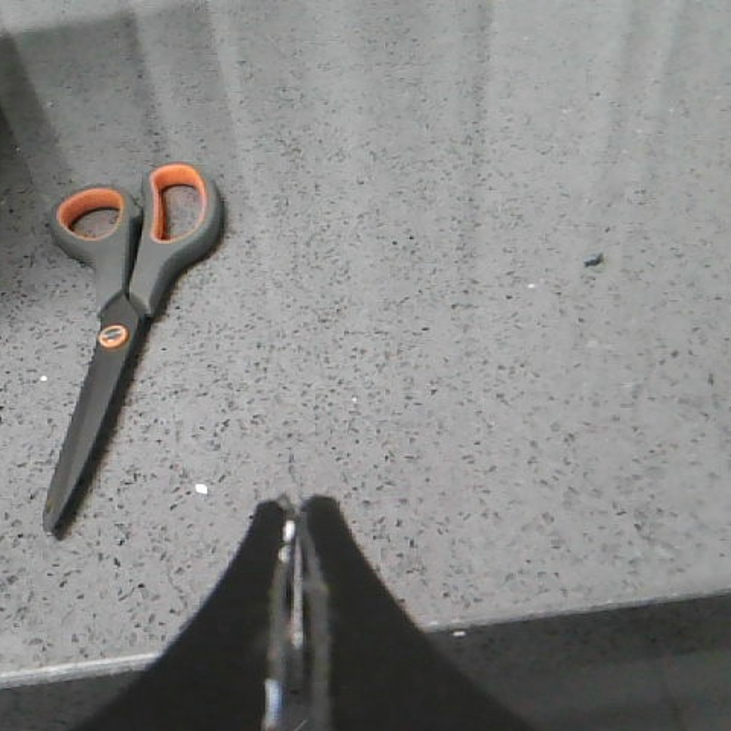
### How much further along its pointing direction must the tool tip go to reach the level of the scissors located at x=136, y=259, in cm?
20.8

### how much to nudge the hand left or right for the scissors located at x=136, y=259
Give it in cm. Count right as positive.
-6.5

